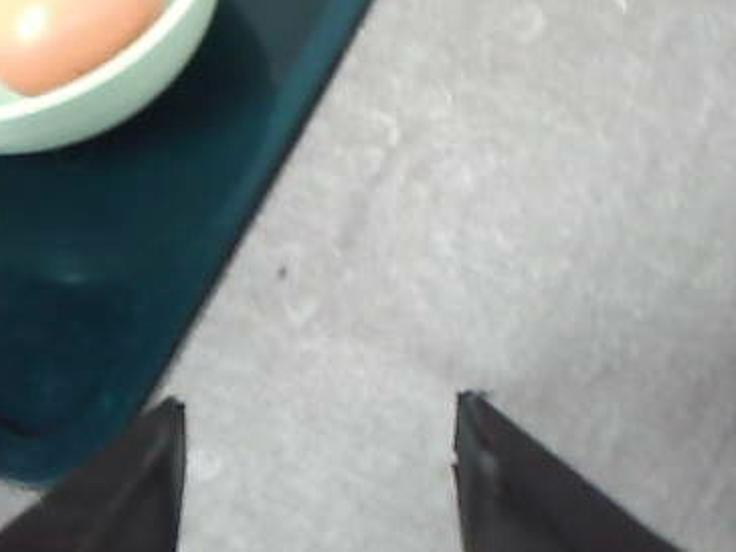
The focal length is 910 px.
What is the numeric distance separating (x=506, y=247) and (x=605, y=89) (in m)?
0.06

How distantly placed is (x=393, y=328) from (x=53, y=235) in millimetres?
109

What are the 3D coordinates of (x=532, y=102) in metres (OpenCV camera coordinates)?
(0.053, -0.056, 0.292)

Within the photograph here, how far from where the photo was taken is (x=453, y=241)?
27.7cm

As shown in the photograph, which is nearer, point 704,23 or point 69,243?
point 69,243

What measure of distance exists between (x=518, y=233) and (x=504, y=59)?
0.201 ft

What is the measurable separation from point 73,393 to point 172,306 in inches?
1.45

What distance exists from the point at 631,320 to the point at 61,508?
20.4 cm

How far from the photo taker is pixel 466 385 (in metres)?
0.26

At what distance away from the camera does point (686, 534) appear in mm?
248

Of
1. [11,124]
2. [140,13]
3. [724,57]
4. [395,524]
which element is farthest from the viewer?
[724,57]

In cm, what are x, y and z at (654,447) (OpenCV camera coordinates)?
(7.6, 4.6, 25.5)

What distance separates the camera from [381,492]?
0.831ft

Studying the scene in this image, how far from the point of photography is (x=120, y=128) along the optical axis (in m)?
0.29

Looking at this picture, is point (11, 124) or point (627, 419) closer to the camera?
point (11, 124)

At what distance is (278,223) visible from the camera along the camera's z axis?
0.28 m

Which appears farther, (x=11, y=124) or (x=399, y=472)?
(x=399, y=472)

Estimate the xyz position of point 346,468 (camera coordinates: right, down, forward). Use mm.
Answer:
(-6, 52, 256)

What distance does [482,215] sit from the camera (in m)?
0.28

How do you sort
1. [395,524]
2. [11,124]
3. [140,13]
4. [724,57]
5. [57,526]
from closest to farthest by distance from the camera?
[57,526] < [11,124] < [395,524] < [140,13] < [724,57]

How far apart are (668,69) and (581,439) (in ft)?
0.40

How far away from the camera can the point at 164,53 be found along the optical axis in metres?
0.24

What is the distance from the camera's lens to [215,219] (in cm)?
27.6
